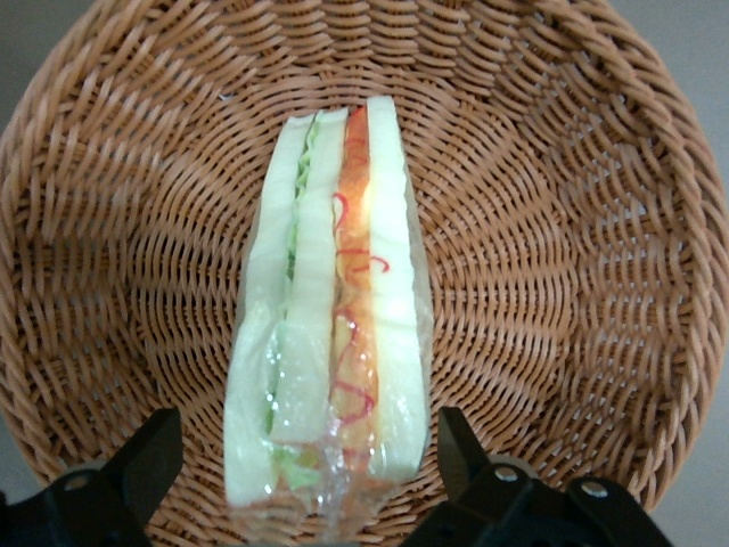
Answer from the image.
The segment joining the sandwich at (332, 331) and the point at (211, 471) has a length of 148 mm.
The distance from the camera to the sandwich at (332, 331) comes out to 118 mm.
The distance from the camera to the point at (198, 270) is 213 mm.
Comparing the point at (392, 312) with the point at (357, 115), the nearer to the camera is the point at (392, 312).
